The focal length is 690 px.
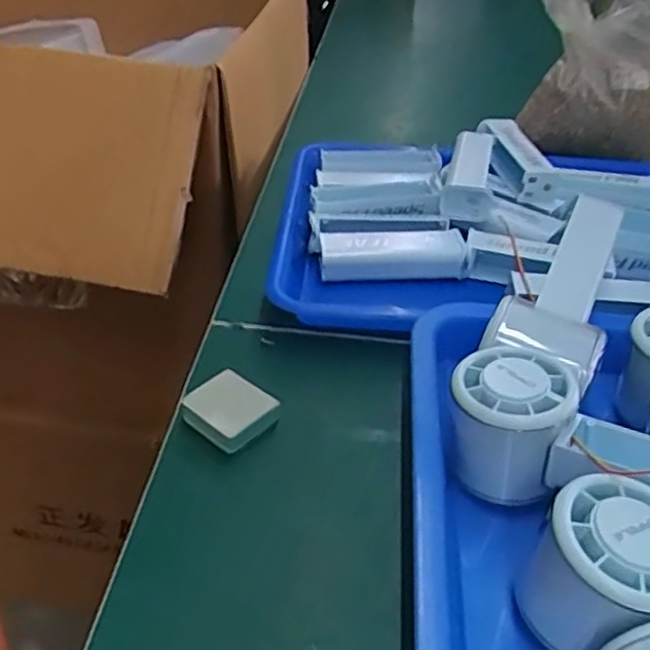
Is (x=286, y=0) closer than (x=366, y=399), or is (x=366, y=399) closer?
(x=366, y=399)

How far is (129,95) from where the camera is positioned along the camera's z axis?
0.543 metres

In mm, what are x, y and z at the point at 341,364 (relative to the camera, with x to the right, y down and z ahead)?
(11, 25, 429)

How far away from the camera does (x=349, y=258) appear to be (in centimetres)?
46.6

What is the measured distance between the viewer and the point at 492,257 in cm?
48.8

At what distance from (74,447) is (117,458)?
0.188ft

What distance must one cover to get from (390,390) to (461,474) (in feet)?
0.261

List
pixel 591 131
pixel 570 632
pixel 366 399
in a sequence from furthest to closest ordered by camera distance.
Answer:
pixel 591 131
pixel 366 399
pixel 570 632

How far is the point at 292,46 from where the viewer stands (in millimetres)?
772

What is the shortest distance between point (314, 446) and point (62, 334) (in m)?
0.415

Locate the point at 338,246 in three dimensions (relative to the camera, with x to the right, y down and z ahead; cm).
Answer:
(1.0, -5.5, 48.4)

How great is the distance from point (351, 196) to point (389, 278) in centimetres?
8.5

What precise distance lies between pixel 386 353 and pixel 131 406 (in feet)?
1.243

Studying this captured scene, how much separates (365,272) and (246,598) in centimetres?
23.9

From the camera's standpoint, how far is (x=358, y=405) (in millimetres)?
397

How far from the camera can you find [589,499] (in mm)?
272

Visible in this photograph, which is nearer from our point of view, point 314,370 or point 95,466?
point 314,370

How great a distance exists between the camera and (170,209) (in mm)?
517

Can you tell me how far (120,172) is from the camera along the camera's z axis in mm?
523

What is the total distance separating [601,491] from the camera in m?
0.275

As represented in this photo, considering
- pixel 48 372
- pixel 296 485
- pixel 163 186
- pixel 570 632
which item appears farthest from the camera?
pixel 48 372

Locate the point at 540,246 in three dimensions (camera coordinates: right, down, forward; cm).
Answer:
(15.3, -5.6, 48.8)
